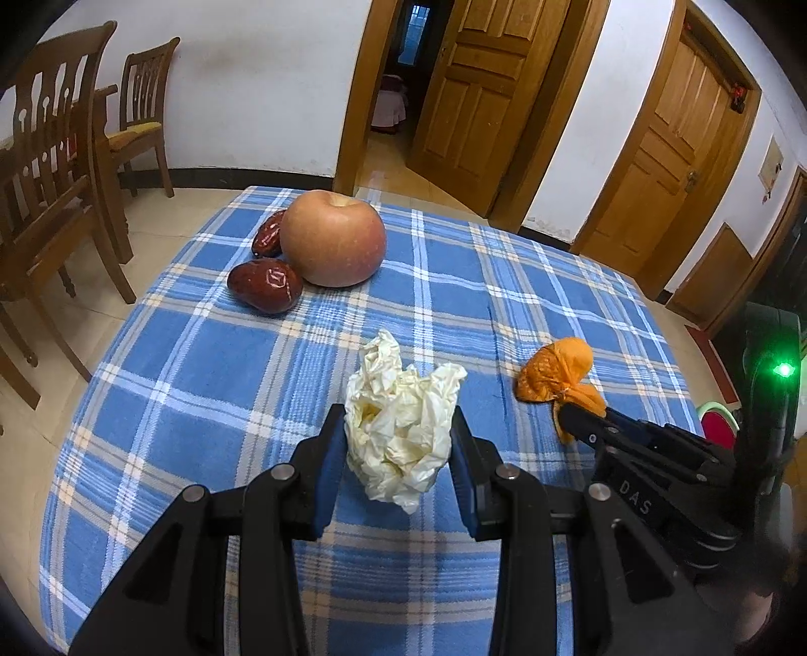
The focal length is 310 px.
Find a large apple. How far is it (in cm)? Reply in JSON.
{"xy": [332, 235], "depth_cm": 18.2}
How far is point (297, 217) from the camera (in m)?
0.180
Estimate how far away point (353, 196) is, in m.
1.475
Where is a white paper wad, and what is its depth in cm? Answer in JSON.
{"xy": [399, 413], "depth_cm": 9.6}
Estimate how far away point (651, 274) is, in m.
1.710
